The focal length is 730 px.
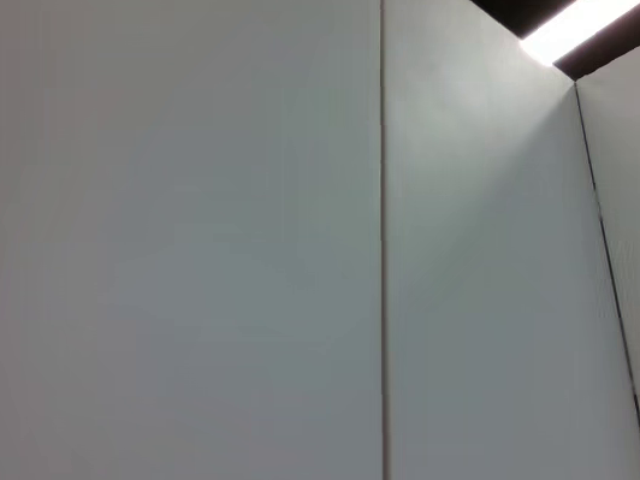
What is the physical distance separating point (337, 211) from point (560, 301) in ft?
1.086

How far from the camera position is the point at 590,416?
0.778 m

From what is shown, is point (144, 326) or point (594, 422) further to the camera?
point (594, 422)

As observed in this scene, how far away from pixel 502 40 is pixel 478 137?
0.228 m

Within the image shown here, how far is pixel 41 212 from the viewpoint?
0.459 meters

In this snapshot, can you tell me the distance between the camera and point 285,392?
52.8 cm

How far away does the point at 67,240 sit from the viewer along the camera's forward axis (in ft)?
1.518

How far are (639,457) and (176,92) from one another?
2.062 feet

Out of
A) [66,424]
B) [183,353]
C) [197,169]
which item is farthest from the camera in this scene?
[197,169]

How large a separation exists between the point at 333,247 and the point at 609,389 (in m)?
0.406

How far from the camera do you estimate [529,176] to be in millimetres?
904

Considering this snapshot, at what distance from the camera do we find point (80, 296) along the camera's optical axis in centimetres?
45.5

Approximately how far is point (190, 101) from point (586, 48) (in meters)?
2.398

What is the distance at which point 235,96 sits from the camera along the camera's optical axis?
61.1 cm

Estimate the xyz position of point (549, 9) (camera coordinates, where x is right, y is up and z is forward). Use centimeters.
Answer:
(91.3, 92.3, 293.1)

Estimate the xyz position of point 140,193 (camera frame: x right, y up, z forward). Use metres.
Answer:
(-0.125, 0.033, 0.511)

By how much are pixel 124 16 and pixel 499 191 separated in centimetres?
46.4

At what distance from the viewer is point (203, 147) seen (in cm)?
56.6

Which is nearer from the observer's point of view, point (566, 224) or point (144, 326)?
point (144, 326)

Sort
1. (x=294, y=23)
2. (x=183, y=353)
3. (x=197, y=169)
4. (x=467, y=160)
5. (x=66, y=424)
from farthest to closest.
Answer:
(x=467, y=160) > (x=294, y=23) > (x=197, y=169) > (x=183, y=353) > (x=66, y=424)

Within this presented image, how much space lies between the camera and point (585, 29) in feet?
8.566

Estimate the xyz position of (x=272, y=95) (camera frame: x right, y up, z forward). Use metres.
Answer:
(-0.042, 0.128, 0.643)

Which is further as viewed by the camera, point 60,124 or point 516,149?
point 516,149
